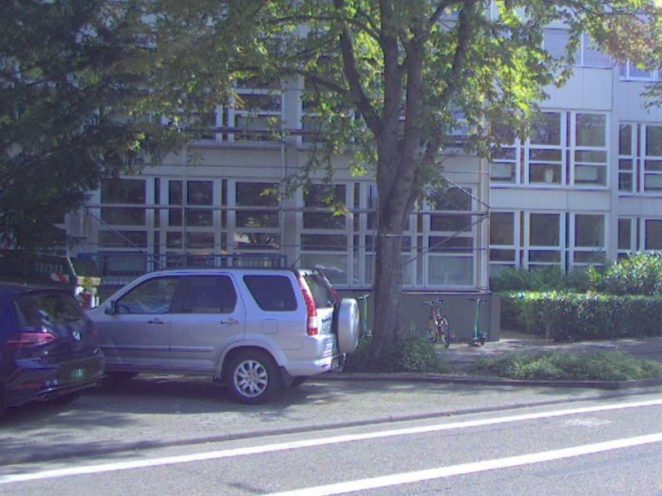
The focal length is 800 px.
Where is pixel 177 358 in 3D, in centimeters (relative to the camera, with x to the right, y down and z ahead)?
(-194, 136, 1020)

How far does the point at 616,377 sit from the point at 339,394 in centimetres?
433

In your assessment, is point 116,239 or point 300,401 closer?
point 300,401

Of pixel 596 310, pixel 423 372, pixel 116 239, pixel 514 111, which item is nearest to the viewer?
pixel 423 372

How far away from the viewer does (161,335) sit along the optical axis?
1024 centimetres

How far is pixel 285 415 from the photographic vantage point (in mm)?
8768

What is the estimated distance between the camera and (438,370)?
1205 centimetres

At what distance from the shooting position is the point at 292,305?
32.5ft

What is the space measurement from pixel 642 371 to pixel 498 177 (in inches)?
749

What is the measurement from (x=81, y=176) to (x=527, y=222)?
25526mm

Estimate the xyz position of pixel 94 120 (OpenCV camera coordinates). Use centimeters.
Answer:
(-399, -208, 1385)

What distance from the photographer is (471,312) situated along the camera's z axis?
70.0 ft

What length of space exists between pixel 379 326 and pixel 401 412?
4008mm

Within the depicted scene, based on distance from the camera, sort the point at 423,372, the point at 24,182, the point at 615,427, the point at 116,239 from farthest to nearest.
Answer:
the point at 116,239
the point at 24,182
the point at 423,372
the point at 615,427

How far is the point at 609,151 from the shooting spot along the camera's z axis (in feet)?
100

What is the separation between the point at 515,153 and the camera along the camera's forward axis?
30333 millimetres

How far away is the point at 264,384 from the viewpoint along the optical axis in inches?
390

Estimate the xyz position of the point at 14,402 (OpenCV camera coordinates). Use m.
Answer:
(-3.65, 1.73, 9.35)

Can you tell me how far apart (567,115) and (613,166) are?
2.65 metres

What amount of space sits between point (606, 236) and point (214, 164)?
16186 millimetres

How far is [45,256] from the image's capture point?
52.3 ft

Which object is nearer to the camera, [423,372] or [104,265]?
[423,372]
